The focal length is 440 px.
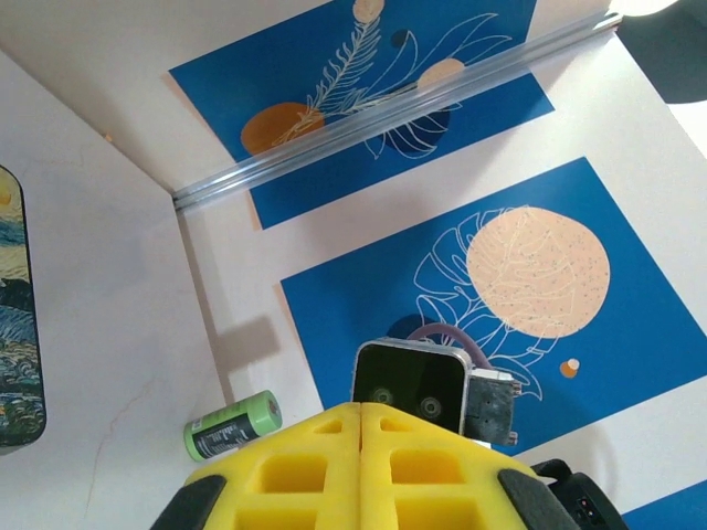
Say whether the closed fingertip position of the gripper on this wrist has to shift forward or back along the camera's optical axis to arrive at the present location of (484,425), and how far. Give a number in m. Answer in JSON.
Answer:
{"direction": "forward", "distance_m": 0.064}

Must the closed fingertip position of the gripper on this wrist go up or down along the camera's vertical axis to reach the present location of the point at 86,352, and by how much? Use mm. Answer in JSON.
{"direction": "down", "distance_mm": 52}

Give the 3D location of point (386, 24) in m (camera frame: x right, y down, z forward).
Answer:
(0.051, -0.386, 0.700)

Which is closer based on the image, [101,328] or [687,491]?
[101,328]

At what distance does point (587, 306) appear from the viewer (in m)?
0.730

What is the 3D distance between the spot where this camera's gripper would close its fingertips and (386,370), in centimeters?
7.8

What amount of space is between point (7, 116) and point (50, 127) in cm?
6.8

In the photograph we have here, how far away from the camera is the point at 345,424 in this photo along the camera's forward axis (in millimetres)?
80

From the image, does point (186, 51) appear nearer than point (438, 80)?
Yes

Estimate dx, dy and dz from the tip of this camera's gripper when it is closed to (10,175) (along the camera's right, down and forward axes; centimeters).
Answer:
(-22.4, -9.1, 18.5)

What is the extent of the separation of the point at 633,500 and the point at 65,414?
2.425ft

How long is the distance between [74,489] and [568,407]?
66.0cm

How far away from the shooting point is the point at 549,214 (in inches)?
31.05

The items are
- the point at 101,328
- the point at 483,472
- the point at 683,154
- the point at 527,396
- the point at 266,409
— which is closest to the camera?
the point at 483,472

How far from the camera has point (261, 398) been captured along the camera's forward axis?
0.524 metres

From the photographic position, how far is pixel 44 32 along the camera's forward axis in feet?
1.704

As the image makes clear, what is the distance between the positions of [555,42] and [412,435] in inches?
39.37

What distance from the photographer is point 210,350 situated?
692 mm

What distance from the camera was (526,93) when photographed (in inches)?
34.19

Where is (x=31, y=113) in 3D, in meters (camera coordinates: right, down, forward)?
(-0.363, -0.168, 0.483)

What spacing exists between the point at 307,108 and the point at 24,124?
0.453 metres

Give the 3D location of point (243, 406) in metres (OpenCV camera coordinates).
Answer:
(-0.133, 0.173, 0.518)

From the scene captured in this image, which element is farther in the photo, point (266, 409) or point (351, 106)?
point (351, 106)

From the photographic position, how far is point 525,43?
86.5cm

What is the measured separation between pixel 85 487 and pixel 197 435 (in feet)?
0.556

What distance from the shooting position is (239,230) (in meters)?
0.854

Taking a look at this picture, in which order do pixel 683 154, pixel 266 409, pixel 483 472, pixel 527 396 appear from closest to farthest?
pixel 483 472 → pixel 266 409 → pixel 527 396 → pixel 683 154
